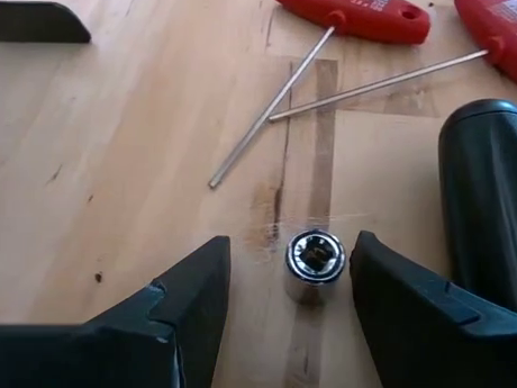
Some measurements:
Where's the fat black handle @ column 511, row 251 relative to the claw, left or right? My answer: right.
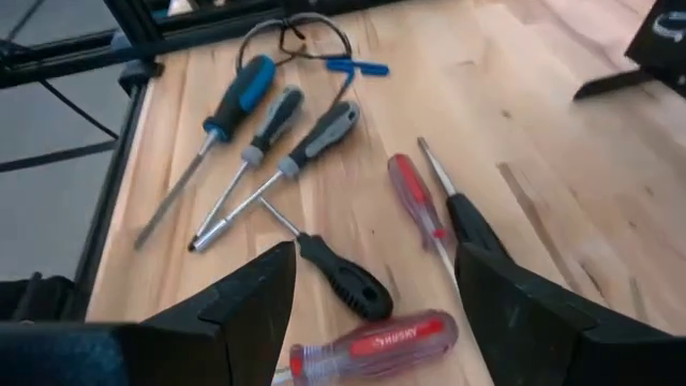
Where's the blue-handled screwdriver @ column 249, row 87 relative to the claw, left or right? My answer: left.
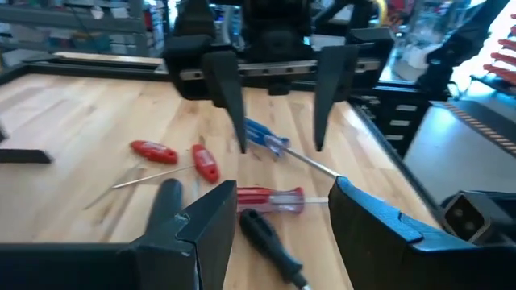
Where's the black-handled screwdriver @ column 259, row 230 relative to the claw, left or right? My answer: left.
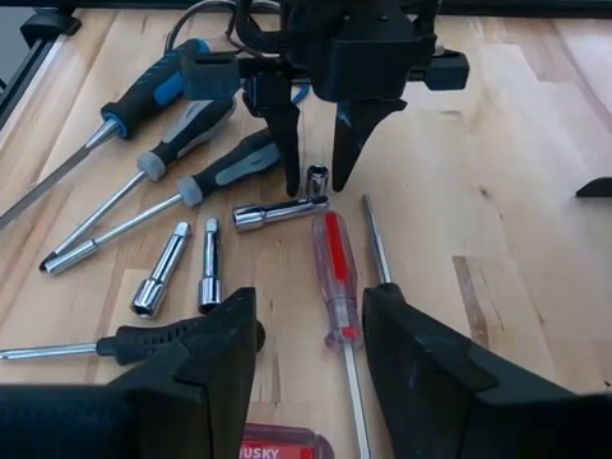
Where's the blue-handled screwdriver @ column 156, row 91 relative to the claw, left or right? My answer: left.
